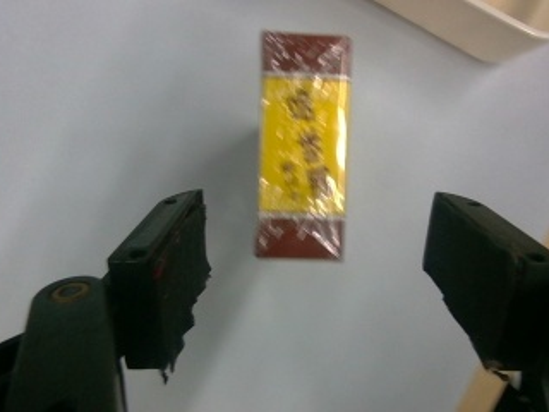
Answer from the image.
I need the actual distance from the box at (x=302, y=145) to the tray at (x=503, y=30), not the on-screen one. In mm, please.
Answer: 141 millimetres or so.
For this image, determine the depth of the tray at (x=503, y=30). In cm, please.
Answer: Close to 17.0 centimetres.
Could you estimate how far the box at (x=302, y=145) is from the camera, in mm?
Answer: It's roughly 96 millimetres from the lens.
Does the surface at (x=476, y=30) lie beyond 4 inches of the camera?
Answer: Yes
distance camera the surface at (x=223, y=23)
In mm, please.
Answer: Close to 218 millimetres.
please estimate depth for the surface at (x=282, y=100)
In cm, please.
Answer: Estimated at 9.6 centimetres.
